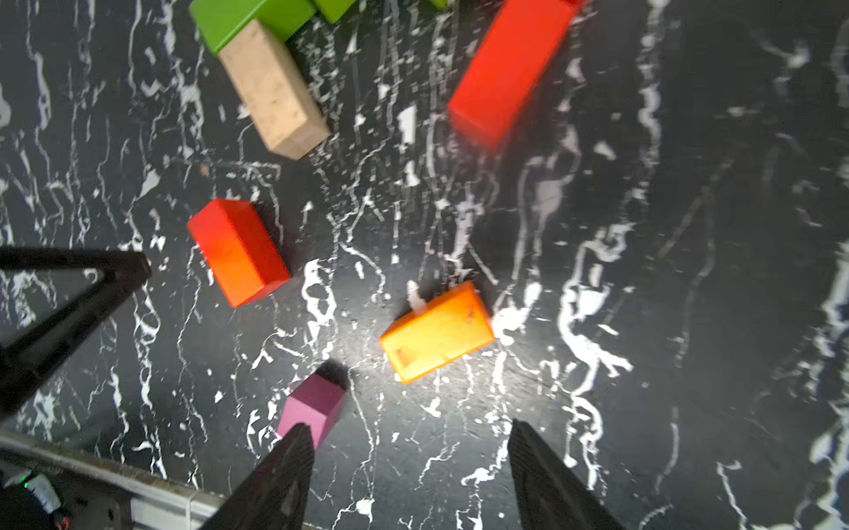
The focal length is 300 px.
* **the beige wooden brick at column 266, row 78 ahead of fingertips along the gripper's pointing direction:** 13.0 centimeters.
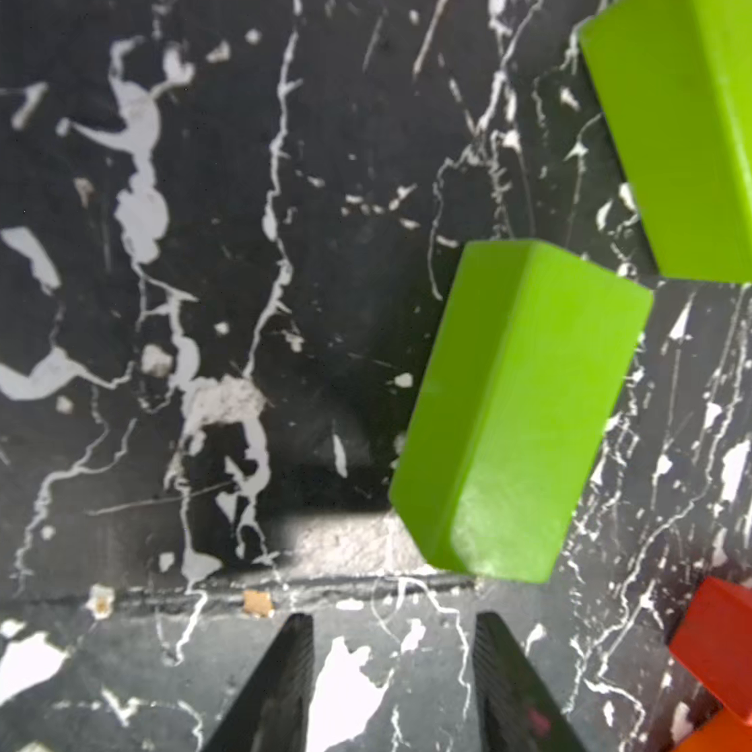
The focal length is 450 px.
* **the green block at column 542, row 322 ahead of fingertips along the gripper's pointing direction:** 1.0 centimeters.
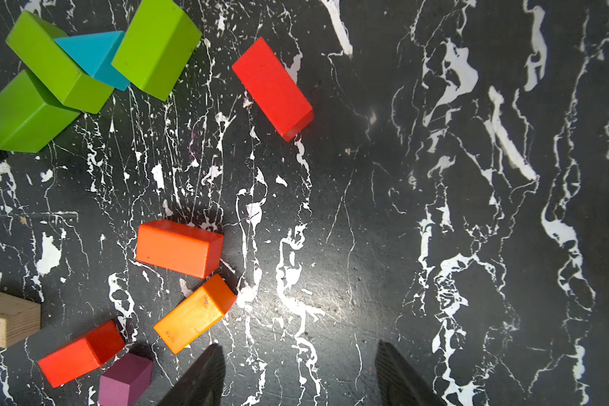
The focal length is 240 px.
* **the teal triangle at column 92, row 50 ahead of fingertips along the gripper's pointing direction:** 14.7 centimeters.
